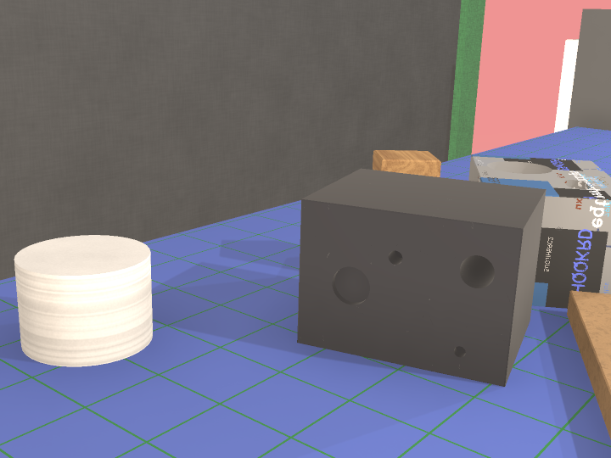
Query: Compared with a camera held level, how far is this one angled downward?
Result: 16 degrees.
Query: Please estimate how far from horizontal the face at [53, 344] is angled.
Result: 90 degrees.
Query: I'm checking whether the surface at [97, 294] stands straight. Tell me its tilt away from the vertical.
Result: 0 degrees.
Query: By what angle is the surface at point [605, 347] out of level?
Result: 0 degrees.
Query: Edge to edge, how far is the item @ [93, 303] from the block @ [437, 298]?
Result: 6 centimetres.
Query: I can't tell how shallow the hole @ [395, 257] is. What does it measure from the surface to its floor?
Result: 1 centimetre.
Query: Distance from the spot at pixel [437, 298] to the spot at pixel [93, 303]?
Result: 13 centimetres.
